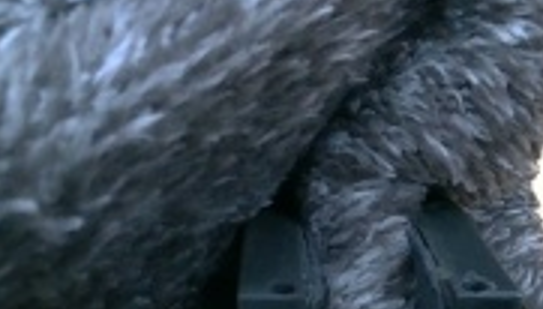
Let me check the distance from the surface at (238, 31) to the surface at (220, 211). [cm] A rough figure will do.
2 cm
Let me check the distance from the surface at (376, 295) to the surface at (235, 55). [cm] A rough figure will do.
4 cm
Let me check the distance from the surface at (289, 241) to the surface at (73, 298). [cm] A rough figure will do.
3 cm
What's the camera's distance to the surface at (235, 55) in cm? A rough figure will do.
7 cm
